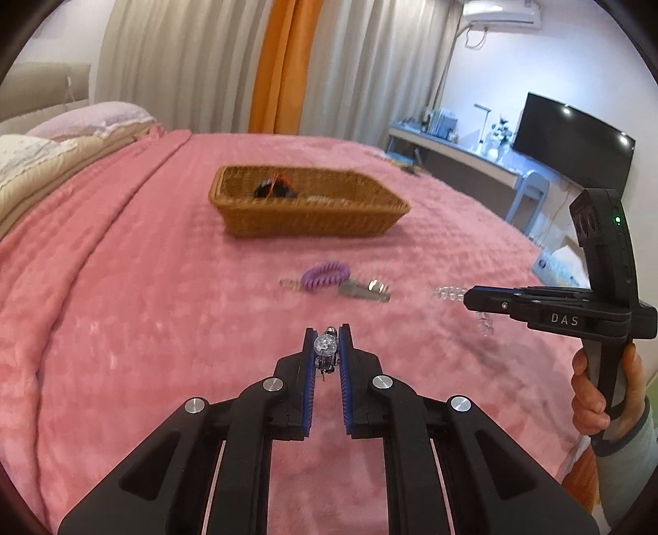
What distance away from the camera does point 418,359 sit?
208 millimetres

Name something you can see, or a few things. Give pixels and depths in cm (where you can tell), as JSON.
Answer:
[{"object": "pink blanket", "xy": [144, 309], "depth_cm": 18.8}, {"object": "crackle-glass bead trinket", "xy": [325, 346]}]

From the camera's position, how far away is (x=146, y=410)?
12.0 cm

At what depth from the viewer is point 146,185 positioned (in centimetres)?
42.6

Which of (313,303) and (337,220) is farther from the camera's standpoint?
(337,220)

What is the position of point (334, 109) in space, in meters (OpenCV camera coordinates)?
(0.050, -1.372, 1.816)

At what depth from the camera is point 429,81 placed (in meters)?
1.85

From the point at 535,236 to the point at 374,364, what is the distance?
6.581 ft

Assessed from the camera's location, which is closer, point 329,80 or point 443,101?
point 329,80

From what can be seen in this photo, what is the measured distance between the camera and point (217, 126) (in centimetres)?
156.9

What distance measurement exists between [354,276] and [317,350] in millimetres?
195

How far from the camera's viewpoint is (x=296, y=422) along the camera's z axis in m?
0.07

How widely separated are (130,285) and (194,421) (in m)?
0.23

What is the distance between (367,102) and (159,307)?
7.568 ft

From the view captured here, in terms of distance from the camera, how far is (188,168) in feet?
1.82

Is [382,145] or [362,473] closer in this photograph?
[362,473]

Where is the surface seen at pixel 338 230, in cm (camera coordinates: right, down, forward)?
(1.3, -6.0, 35.6)

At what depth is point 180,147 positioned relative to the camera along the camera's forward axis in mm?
796
